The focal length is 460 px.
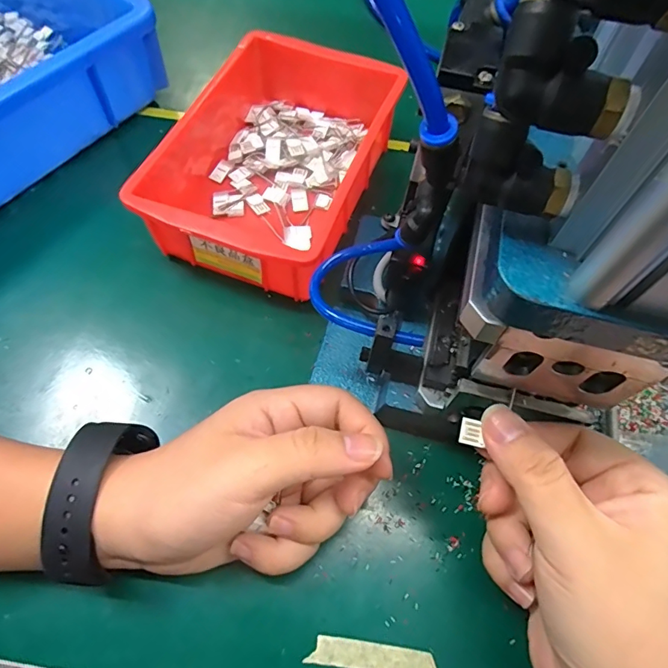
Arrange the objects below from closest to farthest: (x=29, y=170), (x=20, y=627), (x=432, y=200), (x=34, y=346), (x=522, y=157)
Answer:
(x=522, y=157), (x=432, y=200), (x=20, y=627), (x=34, y=346), (x=29, y=170)

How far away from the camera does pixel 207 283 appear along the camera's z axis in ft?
1.076

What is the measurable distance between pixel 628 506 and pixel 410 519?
116 mm

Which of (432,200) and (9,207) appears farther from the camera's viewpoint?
(9,207)

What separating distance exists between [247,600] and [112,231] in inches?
10.57

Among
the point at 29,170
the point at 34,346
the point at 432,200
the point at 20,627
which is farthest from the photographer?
the point at 29,170

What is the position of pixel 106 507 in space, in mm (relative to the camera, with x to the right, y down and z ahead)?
(-100, 76, 202)

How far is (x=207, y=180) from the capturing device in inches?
14.30

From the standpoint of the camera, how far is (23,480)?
215 mm

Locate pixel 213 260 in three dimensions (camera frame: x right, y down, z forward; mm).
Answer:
(-84, -51, 319)

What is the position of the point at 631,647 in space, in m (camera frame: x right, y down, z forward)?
(0.100, 0.106, 0.155)

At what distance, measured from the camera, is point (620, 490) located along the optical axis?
18.4 centimetres

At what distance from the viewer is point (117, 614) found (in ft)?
0.779

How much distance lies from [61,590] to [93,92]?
13.16 inches

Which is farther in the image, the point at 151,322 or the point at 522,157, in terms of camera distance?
the point at 151,322

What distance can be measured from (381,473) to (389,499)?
0.202 ft

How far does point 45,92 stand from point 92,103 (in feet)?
0.137

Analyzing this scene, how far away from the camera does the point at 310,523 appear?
21.9 centimetres

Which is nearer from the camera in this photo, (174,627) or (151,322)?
(174,627)

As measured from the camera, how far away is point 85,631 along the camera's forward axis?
233mm

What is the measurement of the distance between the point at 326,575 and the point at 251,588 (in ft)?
0.131

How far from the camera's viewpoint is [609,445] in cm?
19.7

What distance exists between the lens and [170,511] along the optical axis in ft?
0.631
